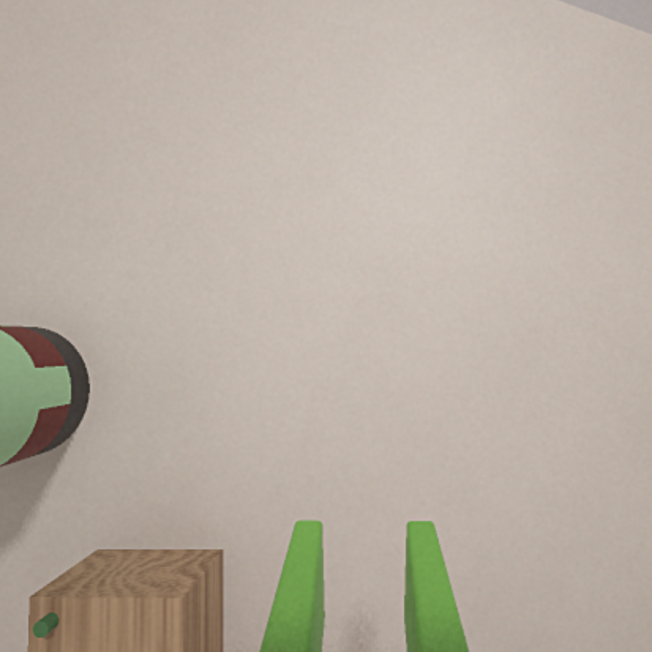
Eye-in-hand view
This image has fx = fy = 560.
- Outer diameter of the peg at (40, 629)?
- 6 millimeters
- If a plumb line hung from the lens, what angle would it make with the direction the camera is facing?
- 7°
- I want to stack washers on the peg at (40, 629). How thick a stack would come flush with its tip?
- 6 millimeters
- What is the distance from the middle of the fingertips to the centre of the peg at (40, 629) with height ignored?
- 132 millimeters
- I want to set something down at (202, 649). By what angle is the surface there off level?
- 90°
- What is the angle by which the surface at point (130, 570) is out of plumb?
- 0°
